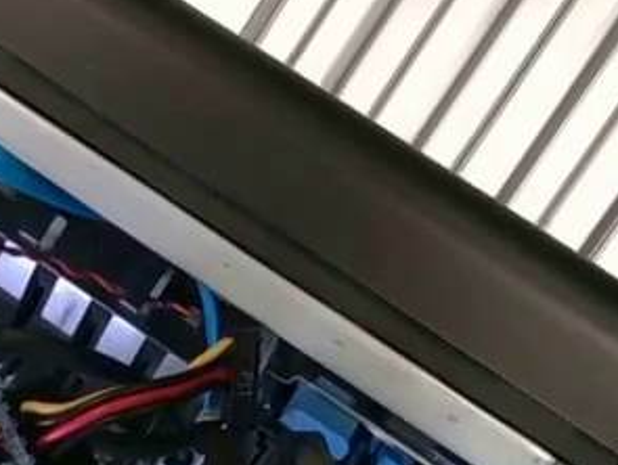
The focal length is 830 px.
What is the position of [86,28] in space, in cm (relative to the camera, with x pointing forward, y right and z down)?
(17.4, -4.8, -4.4)

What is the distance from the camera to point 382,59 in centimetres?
34.6

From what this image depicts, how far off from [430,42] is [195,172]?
7.77 inches

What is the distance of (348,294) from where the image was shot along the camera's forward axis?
175 millimetres

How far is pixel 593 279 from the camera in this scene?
180mm

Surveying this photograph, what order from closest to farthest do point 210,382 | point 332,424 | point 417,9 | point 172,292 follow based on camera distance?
1. point 210,382
2. point 332,424
3. point 172,292
4. point 417,9

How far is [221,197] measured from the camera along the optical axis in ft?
0.573

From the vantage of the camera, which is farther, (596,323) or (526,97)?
(526,97)

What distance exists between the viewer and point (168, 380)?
165mm

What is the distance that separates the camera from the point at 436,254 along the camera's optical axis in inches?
6.85

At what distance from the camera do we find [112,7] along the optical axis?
175mm

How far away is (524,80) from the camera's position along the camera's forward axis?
34.5cm

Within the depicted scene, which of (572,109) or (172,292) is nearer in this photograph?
(172,292)

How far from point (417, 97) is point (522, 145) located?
4.6 cm

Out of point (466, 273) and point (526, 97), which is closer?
point (466, 273)

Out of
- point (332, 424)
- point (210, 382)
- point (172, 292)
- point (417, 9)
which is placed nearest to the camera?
point (210, 382)

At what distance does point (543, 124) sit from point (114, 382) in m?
0.202

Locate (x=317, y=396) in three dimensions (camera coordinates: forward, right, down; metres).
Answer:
(0.192, 0.002, 0.038)

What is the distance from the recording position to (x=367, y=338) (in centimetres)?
17.6

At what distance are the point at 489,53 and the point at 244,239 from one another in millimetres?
204

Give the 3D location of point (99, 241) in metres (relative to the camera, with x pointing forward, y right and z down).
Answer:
(0.240, -0.063, 0.003)

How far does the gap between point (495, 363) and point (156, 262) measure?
105 mm
